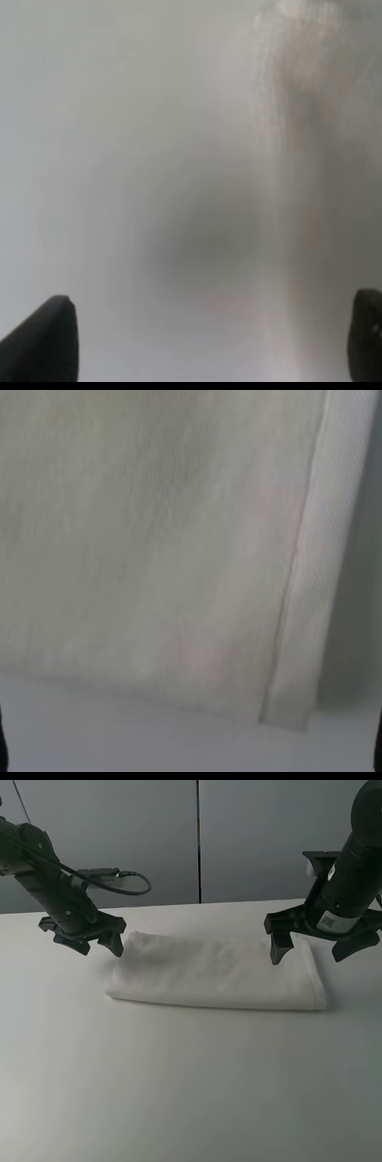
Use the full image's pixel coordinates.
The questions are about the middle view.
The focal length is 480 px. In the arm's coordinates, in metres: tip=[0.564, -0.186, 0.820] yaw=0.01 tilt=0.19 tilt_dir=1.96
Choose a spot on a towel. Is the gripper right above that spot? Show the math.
Towel: pixel (125, 542)
Spot straight below the gripper: (195, 610)
Gap right in the image ~ -0.031 m
Gap up in the image ~ 0.028 m
Image right, in the arm's axes = (cos(yaw), sin(yaw)) = (cos(0.01), sin(0.01)) = (1.000, 0.010)
Image up, in the arm's axes = (-sin(yaw), cos(yaw)) = (-0.010, 1.000)
Move = gap right * image right + gap up * image up = -0.031 * (1.000, 0.010) + 0.028 * (-0.010, 1.000) = (-0.031, 0.028) m
New position = tip + move = (0.564, -0.186) + (-0.031, 0.028) = (0.533, -0.158) m
Distance to move = sqrt((-0.031)**2 + 0.028**2) = 0.042 m
Lined up (within 0.02 m)? 0.042 >= 0.02, so no
